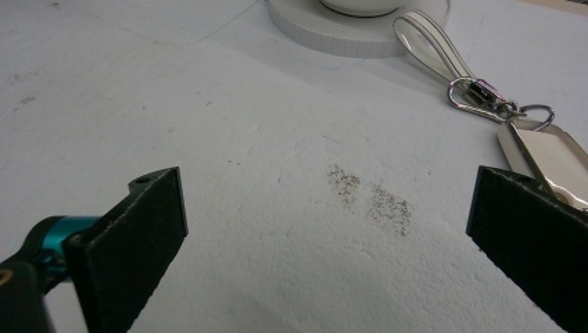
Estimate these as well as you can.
Question: Report the depth value at the spot at pixel <520, 75>. Use cm.
Answer: Around 23.1 cm.

Question: Check if the spot at pixel <450, 129> is closer to camera than the spot at pixel <147, 189>. True or false?
Answer: false

Question: What's the camera's distance to the spot at pixel <354, 81> (cm)?
Answer: Its depth is about 22.4 cm.

